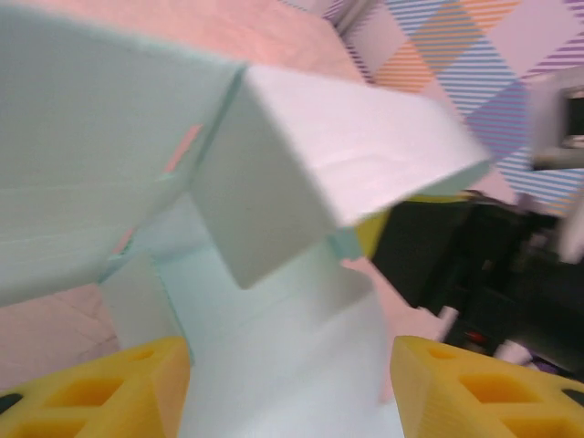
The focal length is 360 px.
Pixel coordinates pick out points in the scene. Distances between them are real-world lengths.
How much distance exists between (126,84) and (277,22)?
534 millimetres

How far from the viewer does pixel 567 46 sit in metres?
0.473

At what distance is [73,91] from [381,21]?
28.34 inches

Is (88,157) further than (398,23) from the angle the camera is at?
No

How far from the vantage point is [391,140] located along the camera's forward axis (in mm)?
95

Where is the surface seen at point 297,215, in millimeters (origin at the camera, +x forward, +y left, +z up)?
(72, -2, 1)

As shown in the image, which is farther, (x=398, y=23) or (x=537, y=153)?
(x=398, y=23)

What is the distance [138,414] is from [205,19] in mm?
445

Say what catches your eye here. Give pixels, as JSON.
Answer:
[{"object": "pale teal panel", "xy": [284, 366]}]

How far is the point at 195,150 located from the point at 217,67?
0.024 meters

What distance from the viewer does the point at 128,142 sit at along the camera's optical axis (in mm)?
70

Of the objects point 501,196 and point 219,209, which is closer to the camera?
point 219,209

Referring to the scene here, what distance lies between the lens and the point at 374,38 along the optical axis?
66.5cm

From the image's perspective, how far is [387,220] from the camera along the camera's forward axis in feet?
0.606

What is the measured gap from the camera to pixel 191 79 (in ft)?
0.210

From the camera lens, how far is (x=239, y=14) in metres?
0.466

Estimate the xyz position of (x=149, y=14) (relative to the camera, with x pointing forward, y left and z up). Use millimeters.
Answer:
(360, 139, 209)

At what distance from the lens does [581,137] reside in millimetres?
137
